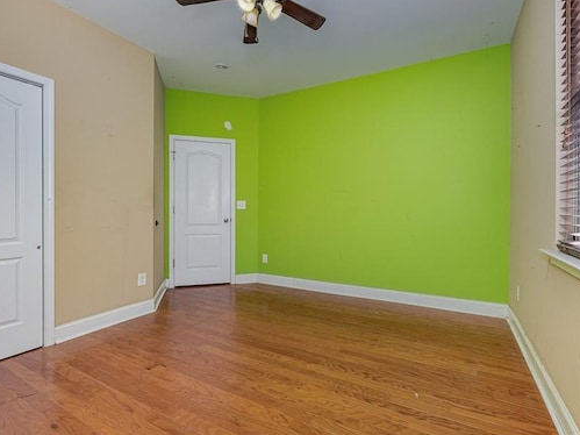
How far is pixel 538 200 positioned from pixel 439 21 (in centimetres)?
168

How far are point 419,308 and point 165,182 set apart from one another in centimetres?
347

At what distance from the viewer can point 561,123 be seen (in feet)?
5.36

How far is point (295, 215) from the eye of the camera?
14.5 ft

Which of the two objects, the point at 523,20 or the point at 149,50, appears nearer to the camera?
the point at 523,20

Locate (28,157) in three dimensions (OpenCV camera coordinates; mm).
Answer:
(-1956, -450, 2503)

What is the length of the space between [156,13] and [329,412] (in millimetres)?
3163

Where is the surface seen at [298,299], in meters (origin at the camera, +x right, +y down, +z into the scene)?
(0.11, 0.98, 3.83)

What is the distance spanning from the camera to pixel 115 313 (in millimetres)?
3091

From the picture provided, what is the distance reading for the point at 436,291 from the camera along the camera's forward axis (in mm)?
3359

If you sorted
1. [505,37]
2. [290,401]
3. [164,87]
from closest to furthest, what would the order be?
1. [290,401]
2. [505,37]
3. [164,87]

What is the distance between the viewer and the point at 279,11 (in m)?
2.01

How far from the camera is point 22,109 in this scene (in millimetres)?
2466

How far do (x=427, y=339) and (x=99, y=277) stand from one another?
2914 mm

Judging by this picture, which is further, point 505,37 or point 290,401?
point 505,37

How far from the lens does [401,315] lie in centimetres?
316

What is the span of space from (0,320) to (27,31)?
6.96 feet

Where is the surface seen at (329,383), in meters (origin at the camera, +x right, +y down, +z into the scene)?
(0.25, 1.02, 1.97)

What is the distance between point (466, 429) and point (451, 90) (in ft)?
9.88

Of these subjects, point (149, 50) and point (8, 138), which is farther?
point (149, 50)

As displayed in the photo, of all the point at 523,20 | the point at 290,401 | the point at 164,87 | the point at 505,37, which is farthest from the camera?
the point at 164,87

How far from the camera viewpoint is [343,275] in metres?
3.99

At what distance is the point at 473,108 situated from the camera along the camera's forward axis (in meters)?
3.12
